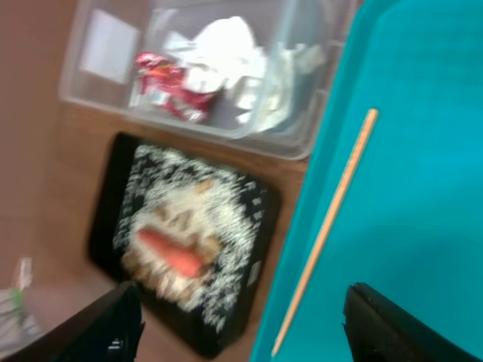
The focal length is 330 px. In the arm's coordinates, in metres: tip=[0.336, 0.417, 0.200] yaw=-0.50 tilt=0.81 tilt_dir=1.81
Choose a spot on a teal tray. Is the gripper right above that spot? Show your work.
Teal tray: at (468, 201)
Where the gripper would land: (390, 252)
Offset right in the picture ≈ 0.055 m
Offset up in the picture ≈ 0.039 m
Picture right, in the arm's axes = (cos(yaw), sin(yaw)) = (cos(-0.50), sin(-0.50)) = (0.878, -0.479)
Picture up, in the arm's axes = (-sin(yaw), cos(yaw)) = (0.479, 0.878)
Move = offset right × picture right + offset up × picture up = 0.055 × (0.878, -0.479) + 0.039 × (0.479, 0.878) = (0.067, 0.008) m
Target = tip + move = (0.336, 0.417) + (0.067, 0.008) = (0.403, 0.425) m
Length of the move = √(0.067² + 0.008²) = 0.067 m
Lined up (within 0.02 m)? 0.067 ≥ 0.02, so no
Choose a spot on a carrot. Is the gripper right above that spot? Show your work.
Carrot: at (173, 255)
Where the gripper would land: (390, 252)
Offset right in the picture ≈ -0.224 m
Offset up in the picture ≈ -0.015 m
Picture right, in the arm's axes = (cos(yaw), sin(yaw)) = (cos(-0.50), sin(-0.50)) = (0.878, -0.479)
Picture up, in the arm's axes = (-sin(yaw), cos(yaw)) = (0.479, 0.878)
Move = offset right × picture right + offset up × picture up = -0.224 × (0.878, -0.479) + (-0.015) × (0.479, 0.878) = (-0.204, 0.094) m
Target = tip + move = (0.336, 0.417) + (-0.204, 0.094) = (0.132, 0.511) m
Length of the move = √((-0.204)² + 0.094²) = 0.225 m
Lined up (within 0.02 m)? 0.225 ≥ 0.02, so no
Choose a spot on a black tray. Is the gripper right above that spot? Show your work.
Black tray: at (110, 201)
Where the gripper would land: (390, 252)
Offset right in the picture ≈ -0.375 m
Offset up in the picture ≈ 0.052 m
Picture right, in the arm's axes = (cos(yaw), sin(yaw)) = (cos(-0.50), sin(-0.50)) = (0.878, -0.479)
Picture up, in the arm's axes = (-sin(yaw), cos(yaw)) = (0.479, 0.878)
Move = offset right × picture right + offset up × picture up = -0.375 × (0.878, -0.479) + 0.052 × (0.479, 0.878) = (-0.304, 0.225) m
Target = tip + move = (0.336, 0.417) + (-0.304, 0.225) = (0.032, 0.642) m
Length of the move = √((-0.304)² + 0.225²) = 0.378 m
Lined up (within 0.02 m)? 0.378 ≥ 0.02, so no
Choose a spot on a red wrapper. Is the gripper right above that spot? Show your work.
Red wrapper: at (170, 81)
Where the gripper would land: (390, 252)
Offset right in the picture ≈ -0.232 m
Offset up in the picture ≈ 0.191 m
Picture right, in the arm's axes = (cos(yaw), sin(yaw)) = (cos(-0.50), sin(-0.50)) = (0.878, -0.479)
Picture up, in the arm's axes = (-sin(yaw), cos(yaw)) = (0.479, 0.878)
Move = offset right × picture right + offset up × picture up = -0.232 × (0.878, -0.479) + 0.191 × (0.479, 0.878) = (-0.112, 0.279) m
Target = tip + move = (0.336, 0.417) + (-0.112, 0.279) = (0.224, 0.696) m
Length of the move = √((-0.112)² + 0.279²) = 0.301 m
Lined up (within 0.02 m)? 0.301 ≥ 0.02, so no
